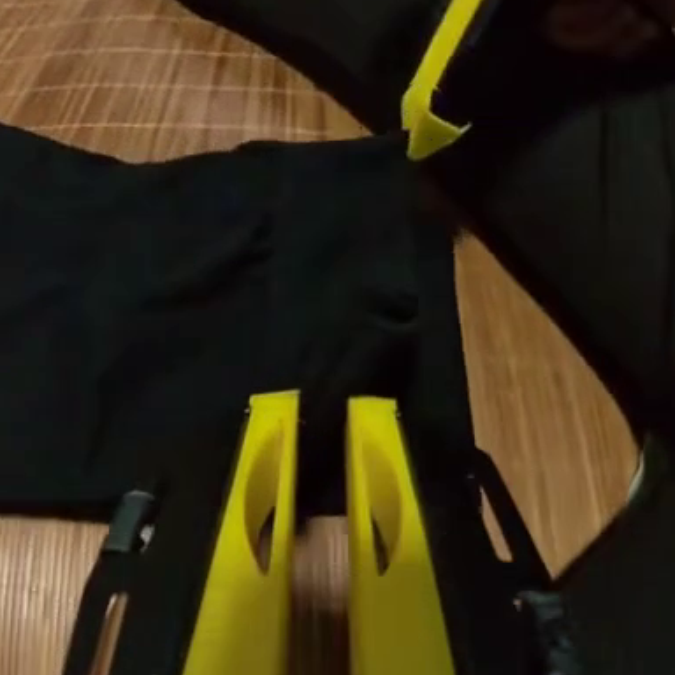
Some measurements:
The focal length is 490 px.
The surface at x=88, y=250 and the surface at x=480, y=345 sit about 26.7 centimetres from each other.
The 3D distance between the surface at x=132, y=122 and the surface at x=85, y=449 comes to 28.9 centimetres.
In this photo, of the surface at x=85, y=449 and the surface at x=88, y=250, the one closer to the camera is the surface at x=85, y=449.
